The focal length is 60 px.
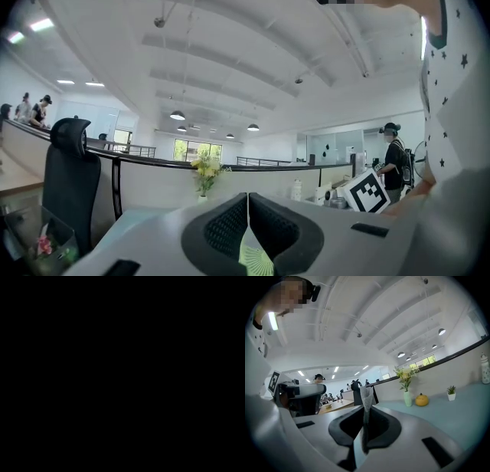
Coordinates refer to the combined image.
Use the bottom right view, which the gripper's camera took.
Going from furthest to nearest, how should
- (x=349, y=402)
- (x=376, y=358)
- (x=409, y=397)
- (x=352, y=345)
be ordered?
(x=376, y=358) > (x=352, y=345) > (x=349, y=402) > (x=409, y=397)

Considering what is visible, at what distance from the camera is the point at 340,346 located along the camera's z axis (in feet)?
8.073

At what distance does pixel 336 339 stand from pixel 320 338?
763 millimetres

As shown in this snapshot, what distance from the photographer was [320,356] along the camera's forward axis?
5.987ft

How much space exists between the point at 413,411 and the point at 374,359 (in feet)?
12.296

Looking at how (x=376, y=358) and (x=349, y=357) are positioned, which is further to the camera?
(x=376, y=358)

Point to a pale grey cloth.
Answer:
(366,398)

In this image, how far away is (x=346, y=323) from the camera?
1.832m

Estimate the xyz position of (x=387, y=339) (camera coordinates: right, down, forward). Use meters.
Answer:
(1.409, -2.587, 3.623)

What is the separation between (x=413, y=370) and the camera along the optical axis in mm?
348

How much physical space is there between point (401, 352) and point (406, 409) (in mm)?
3795

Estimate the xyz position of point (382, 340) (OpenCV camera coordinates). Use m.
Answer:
(1.041, -2.450, 3.667)

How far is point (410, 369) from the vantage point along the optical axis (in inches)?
14.10

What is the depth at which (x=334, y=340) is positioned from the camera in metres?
2.306

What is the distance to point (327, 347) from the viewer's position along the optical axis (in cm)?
204.2

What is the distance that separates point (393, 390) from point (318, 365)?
2461mm

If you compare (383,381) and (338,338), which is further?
(338,338)

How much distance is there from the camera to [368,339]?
321.3 centimetres
